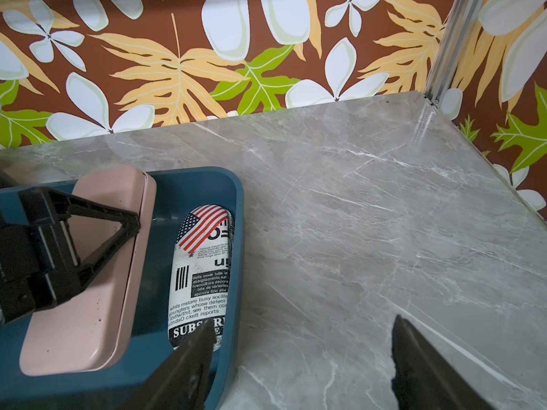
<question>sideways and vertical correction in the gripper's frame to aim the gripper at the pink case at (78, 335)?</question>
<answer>161 mm to the left, 67 mm down.</answer>
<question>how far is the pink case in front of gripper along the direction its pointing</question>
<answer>Around 47 mm.</answer>
